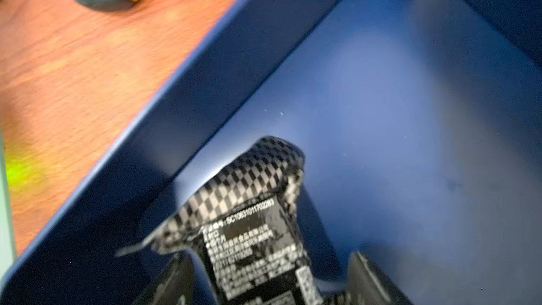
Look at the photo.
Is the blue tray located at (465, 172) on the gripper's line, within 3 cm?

No.

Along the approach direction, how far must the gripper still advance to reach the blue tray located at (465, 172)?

Roughly 1.7 cm.

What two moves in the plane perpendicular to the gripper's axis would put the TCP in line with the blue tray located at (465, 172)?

7.5 cm right, 3.3 cm up.

